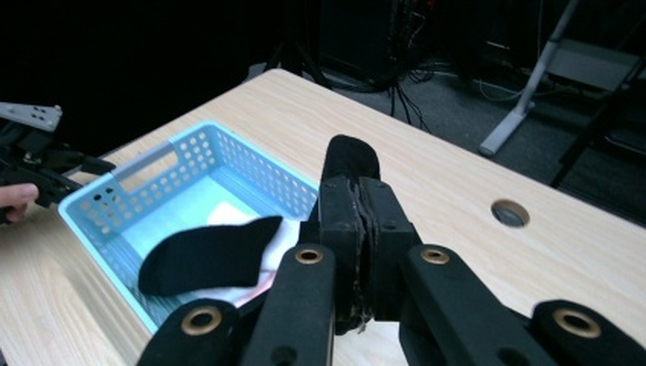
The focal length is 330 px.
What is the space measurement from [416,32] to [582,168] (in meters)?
1.141

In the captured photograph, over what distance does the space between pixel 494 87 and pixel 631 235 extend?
1.589 meters

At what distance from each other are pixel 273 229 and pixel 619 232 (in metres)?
0.443

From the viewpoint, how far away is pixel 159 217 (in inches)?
17.83

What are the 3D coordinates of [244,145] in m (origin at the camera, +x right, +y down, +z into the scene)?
(-0.102, -0.049, 0.435)

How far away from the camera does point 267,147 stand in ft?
1.813

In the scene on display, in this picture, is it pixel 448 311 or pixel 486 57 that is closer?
pixel 448 311

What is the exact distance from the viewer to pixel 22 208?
0.408 metres

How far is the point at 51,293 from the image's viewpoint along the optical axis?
38.3cm

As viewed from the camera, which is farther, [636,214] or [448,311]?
[636,214]

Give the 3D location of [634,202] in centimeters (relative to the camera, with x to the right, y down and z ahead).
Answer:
(120.9, 7.5, 127.5)

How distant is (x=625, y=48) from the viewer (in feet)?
4.119

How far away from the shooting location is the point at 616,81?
1299 mm

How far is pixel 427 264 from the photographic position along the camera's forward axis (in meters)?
0.068

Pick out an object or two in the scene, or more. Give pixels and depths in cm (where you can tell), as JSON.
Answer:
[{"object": "basket", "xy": [189, 157], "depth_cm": 46.7}, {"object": "sock", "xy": [348, 160]}]

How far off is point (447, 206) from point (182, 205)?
1.219ft

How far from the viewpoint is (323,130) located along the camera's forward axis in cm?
57.9

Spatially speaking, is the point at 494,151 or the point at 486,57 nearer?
the point at 494,151
